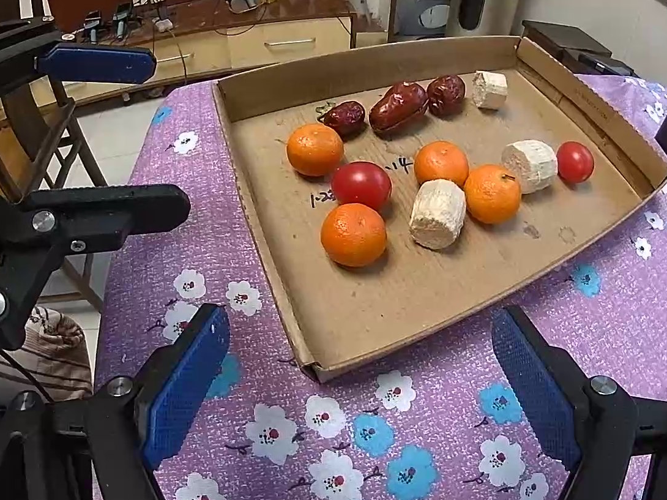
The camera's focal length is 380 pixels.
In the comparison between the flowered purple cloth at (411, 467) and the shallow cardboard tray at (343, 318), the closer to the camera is the flowered purple cloth.
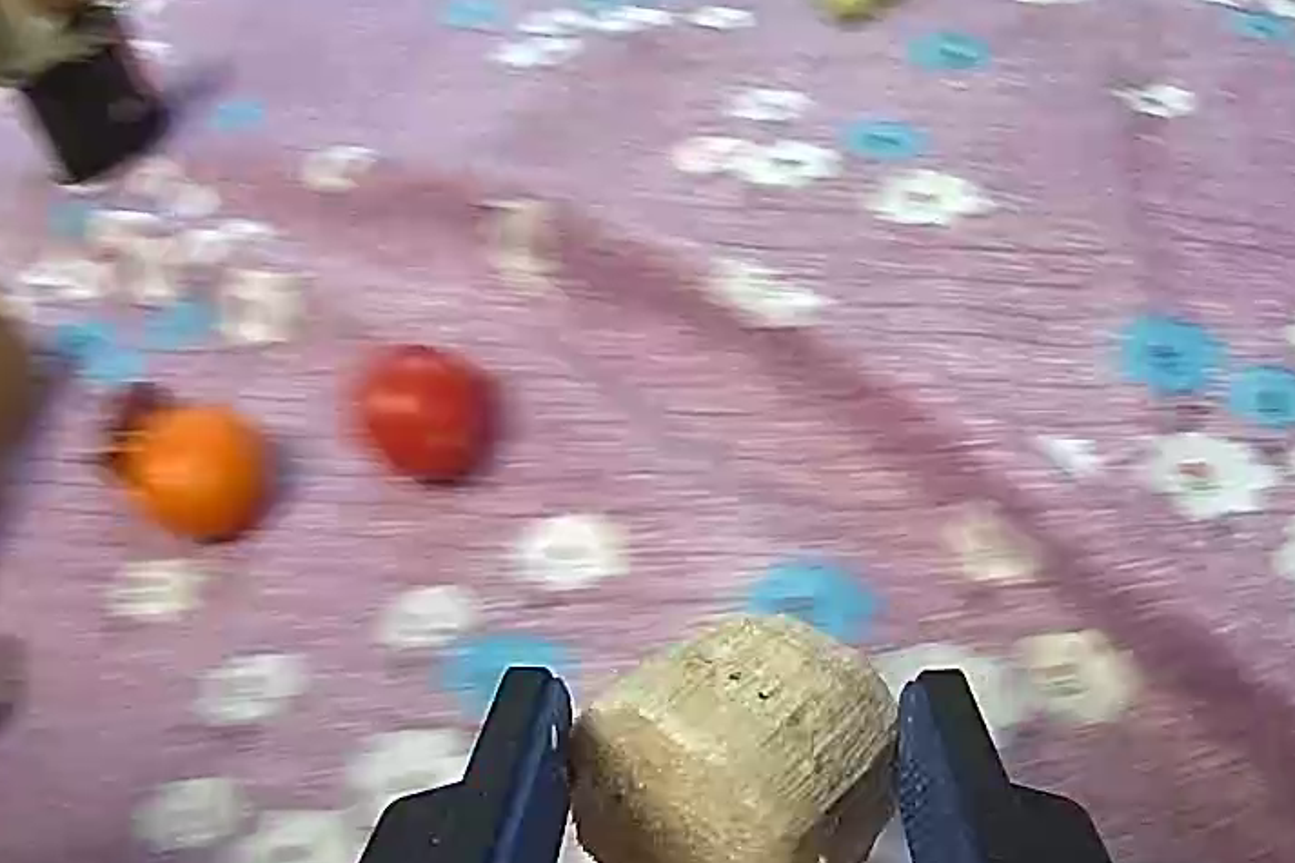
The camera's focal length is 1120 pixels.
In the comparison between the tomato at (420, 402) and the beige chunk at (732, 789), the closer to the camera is the beige chunk.
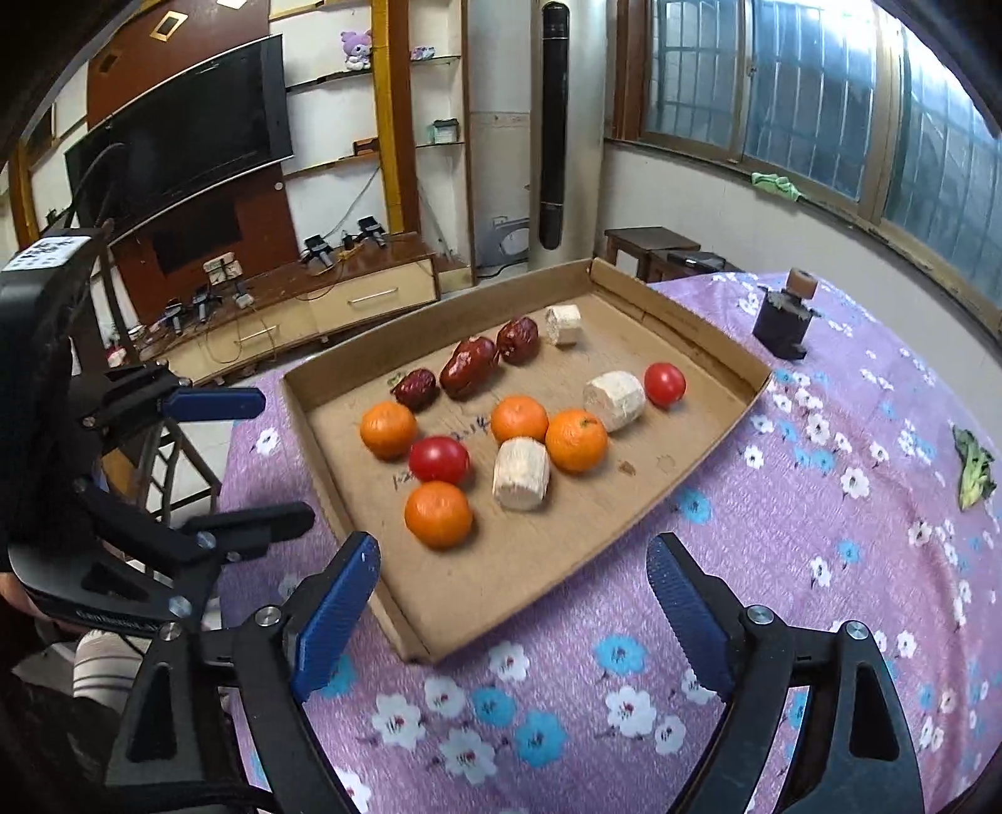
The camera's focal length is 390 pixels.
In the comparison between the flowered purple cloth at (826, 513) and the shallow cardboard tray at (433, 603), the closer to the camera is the shallow cardboard tray.
